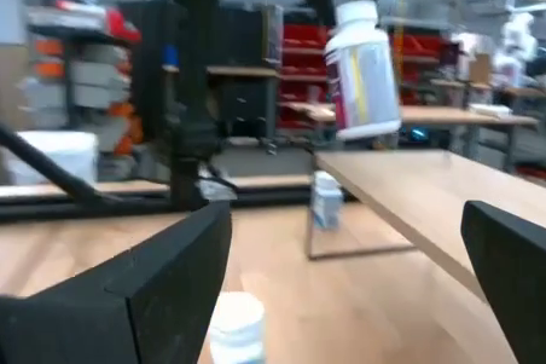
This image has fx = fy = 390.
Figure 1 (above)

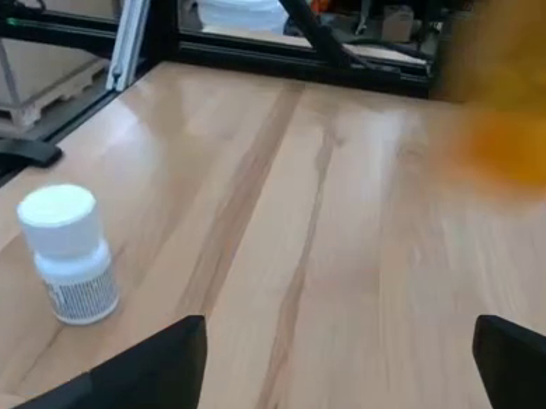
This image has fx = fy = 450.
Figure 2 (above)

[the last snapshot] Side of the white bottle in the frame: left.
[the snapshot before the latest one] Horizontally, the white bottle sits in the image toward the right.
